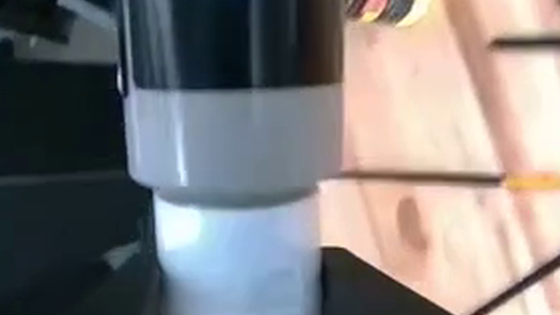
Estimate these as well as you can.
Query: Which sits closer to the camera, the spot at pixel (x=24, y=175) or the spot at pixel (x=541, y=117), in this frame?
(1) the spot at pixel (x=24, y=175)
(2) the spot at pixel (x=541, y=117)
Result: (2)
Query: What's the depth to the spot at pixel (x=263, y=92)?
(1) 198 millimeters
(2) 134 millimeters
(3) 61 millimeters
(4) 91 millimeters
Result: (4)
Query: Tell me how much more distant the spot at pixel (x=402, y=210) is than the spot at pixel (x=187, y=151).
(1) 292 millimeters
(2) 606 millimeters
(3) 1256 millimeters
Result: (1)
Query: From this vantage point, how far off is the spot at pixel (x=199, y=105)?
(1) 91 millimeters
(2) 61 millimeters
(3) 135 millimeters
Result: (1)
Query: Say the depth of the spot at pixel (x=209, y=72).
(1) 89 millimeters
(2) 37 millimeters
(3) 140 millimeters
(4) 57 millimeters
Result: (1)
